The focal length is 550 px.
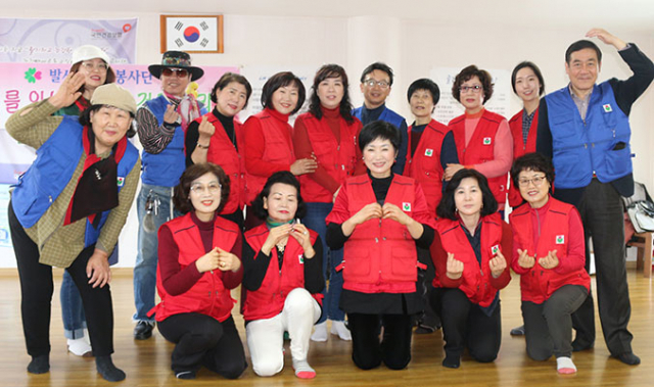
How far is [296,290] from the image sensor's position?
254 centimetres

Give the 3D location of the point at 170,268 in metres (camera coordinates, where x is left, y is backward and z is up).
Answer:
(0.70, -2.44, -0.33)

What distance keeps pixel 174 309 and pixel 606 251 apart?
210 cm

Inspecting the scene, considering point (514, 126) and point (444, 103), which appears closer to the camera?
point (514, 126)

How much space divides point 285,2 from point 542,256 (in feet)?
10.5

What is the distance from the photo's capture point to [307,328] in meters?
2.50

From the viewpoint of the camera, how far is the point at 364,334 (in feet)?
8.40

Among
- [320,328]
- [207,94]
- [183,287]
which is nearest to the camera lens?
[183,287]

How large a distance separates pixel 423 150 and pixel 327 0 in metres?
2.19

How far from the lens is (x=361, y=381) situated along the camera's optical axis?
2.41 m

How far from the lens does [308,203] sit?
117 inches

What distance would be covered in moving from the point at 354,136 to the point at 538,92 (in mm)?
1134

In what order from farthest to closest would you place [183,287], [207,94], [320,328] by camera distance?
[207,94]
[320,328]
[183,287]

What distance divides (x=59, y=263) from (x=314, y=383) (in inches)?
47.5

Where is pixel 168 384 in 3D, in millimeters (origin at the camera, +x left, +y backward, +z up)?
(690, -2371, -830)

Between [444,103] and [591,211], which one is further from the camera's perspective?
[444,103]

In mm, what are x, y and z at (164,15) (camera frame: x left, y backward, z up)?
(1502, -5027, 1638)

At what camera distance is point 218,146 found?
2834mm

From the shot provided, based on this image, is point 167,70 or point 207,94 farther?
point 207,94

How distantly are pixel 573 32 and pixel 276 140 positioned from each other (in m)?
4.09

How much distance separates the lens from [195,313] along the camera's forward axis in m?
2.45

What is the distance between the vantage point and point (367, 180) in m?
2.62

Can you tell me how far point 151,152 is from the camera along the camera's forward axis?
2.94 m
